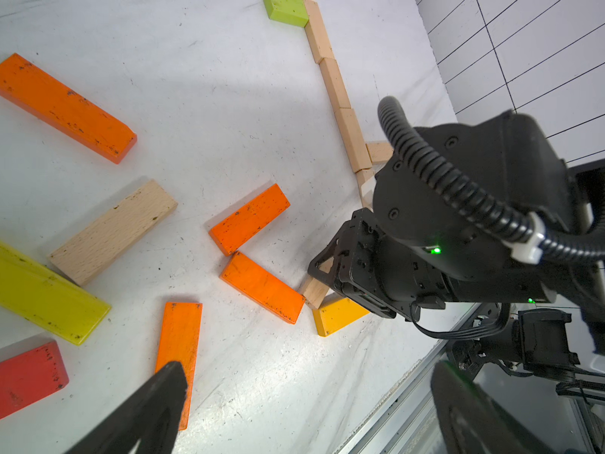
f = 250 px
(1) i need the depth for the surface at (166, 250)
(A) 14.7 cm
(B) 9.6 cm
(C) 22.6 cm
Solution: C
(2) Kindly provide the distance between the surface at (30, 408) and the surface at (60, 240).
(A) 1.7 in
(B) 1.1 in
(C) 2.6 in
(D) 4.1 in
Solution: D
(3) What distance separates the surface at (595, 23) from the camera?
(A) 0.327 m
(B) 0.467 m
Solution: B
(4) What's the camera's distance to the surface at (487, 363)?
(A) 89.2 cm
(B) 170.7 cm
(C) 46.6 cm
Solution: C
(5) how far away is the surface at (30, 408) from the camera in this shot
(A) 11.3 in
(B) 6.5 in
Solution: B
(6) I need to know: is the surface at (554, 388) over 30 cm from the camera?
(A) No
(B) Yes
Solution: B
